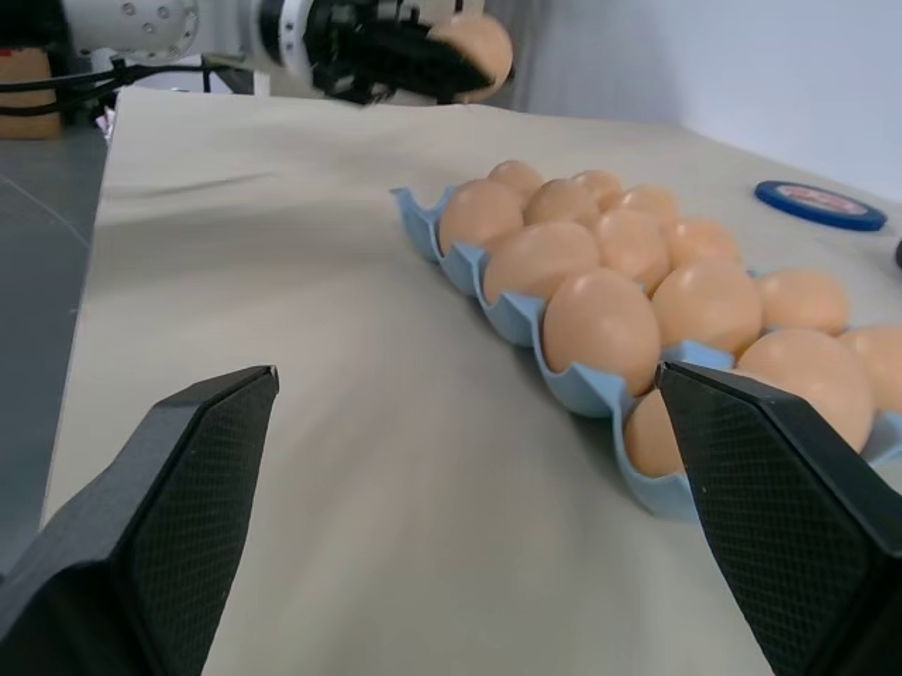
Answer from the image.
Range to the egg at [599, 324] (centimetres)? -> Estimated at 18.6 cm.
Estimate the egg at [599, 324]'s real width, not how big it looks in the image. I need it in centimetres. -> I'd estimate 4.1 cm.
